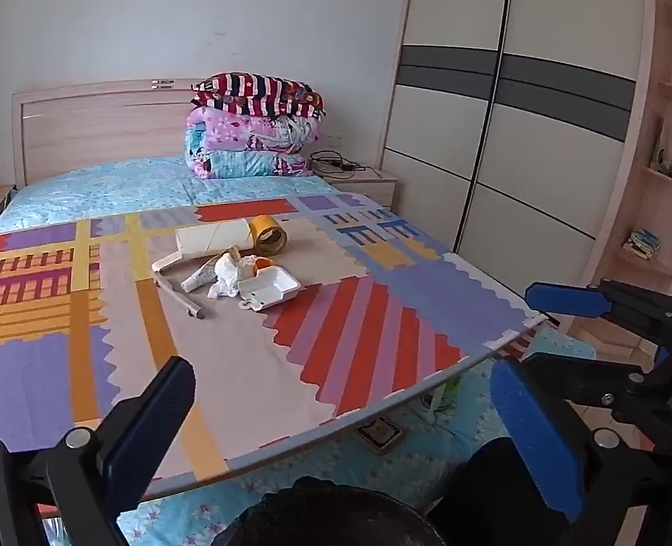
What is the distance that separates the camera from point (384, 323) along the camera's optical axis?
42.6 centimetres

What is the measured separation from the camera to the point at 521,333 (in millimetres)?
437

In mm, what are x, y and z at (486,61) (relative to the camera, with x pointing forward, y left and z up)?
(1735, -865, 1210)

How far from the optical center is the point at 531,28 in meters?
1.446

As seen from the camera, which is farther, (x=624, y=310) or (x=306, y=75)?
(x=306, y=75)

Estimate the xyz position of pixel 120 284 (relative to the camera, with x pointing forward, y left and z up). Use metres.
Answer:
(0.400, 0.266, -0.016)

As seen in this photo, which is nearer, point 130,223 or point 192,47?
point 130,223

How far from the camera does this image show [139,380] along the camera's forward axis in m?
0.289

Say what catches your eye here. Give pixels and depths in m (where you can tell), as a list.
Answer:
- grey stick [182, 298]: 0.387 m
- white foam box [268, 287]: 0.443 m
- yellow tape roll [268, 232]
- colourful mat [35, 369]
- white carton [213, 237]: 0.461 m
- wardrobe [515, 88]: 1.644 m

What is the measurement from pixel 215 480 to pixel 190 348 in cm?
14.3

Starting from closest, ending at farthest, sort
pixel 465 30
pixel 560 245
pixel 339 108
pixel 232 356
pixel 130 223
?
pixel 232 356, pixel 130 223, pixel 560 245, pixel 465 30, pixel 339 108

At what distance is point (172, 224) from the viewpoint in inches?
21.82

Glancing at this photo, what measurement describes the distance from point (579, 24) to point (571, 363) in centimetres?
201.2

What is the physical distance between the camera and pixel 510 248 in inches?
73.97

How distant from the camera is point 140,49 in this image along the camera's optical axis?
4.919 ft

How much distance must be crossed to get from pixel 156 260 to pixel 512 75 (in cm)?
199.1

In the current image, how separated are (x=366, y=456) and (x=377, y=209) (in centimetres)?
47.0

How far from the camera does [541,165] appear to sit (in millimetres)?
1630
